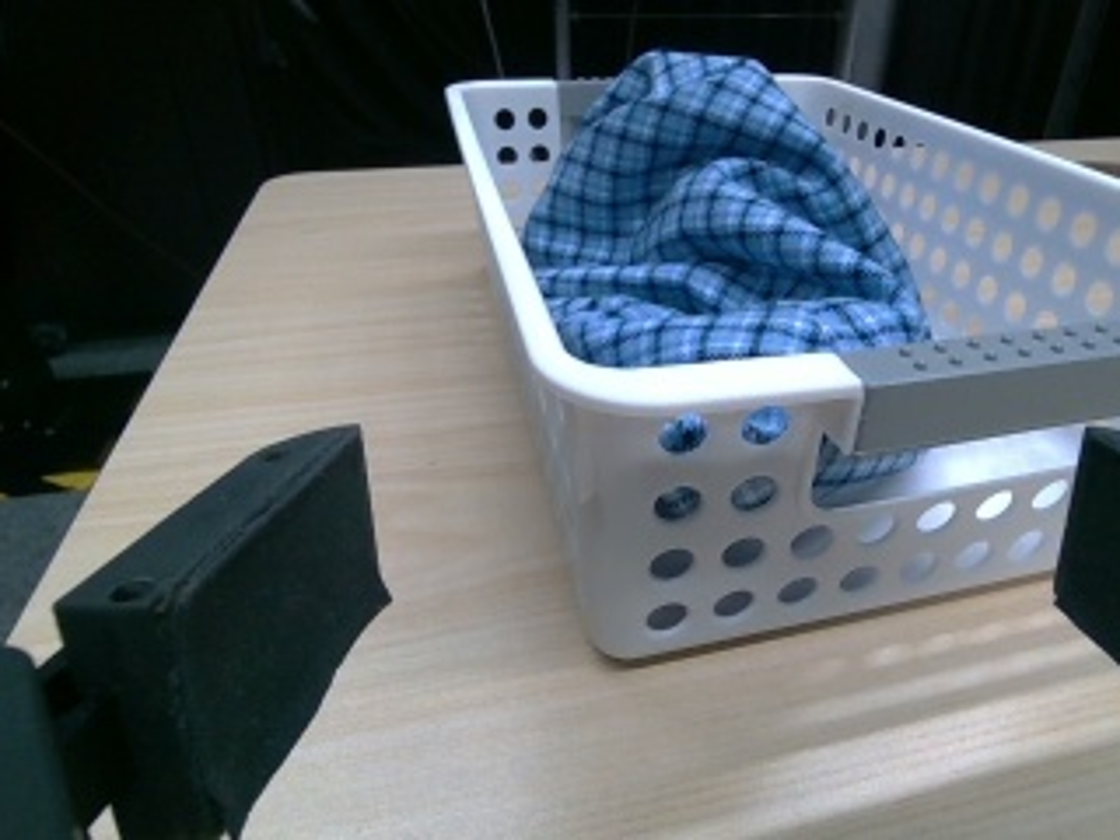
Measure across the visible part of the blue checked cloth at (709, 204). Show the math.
Actual size ≈ 10.7 cm
Opposite edges: (531, 219), (863, 192)
Size in pixels = √((863 − 531)² + (219 − 192)²) = 333 px
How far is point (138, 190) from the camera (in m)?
1.441
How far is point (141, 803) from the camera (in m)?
0.061
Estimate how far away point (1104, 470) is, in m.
0.090
